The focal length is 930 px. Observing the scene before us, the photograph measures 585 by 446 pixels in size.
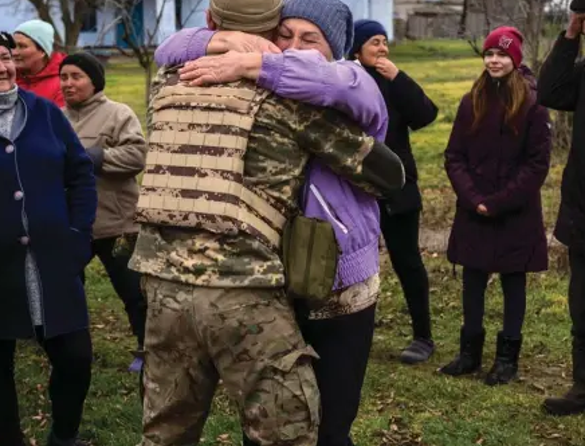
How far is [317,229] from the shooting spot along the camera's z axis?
288 cm

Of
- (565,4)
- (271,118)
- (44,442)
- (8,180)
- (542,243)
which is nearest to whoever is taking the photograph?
(271,118)

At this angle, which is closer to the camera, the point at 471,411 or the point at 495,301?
the point at 471,411

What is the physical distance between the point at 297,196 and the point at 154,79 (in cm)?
62

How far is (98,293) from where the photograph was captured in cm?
826

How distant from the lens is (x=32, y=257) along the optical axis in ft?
13.9

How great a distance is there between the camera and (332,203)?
3052 mm

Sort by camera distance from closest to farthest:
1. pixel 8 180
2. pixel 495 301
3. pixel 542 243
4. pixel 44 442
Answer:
pixel 8 180
pixel 44 442
pixel 542 243
pixel 495 301

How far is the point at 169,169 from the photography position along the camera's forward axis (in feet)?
9.53

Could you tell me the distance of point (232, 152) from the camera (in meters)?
2.82

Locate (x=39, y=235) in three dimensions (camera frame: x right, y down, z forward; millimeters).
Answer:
(-1157, 58, 4231)

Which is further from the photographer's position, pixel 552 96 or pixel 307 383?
pixel 552 96

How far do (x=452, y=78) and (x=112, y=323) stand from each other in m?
22.9

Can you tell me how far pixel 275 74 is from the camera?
2.84 meters

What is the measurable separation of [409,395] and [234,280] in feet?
10.1

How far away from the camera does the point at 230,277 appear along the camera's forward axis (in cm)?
286

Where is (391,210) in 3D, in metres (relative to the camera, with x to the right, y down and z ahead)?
(0.65, -0.08, 6.11)

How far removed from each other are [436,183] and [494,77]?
7440 millimetres

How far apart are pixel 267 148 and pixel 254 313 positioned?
514 millimetres

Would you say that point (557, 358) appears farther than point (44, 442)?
Yes

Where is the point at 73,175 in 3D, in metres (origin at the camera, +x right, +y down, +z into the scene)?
(-1.06, -0.23, 4.47)

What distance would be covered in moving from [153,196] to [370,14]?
46286 mm

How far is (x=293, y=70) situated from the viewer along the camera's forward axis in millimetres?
2853
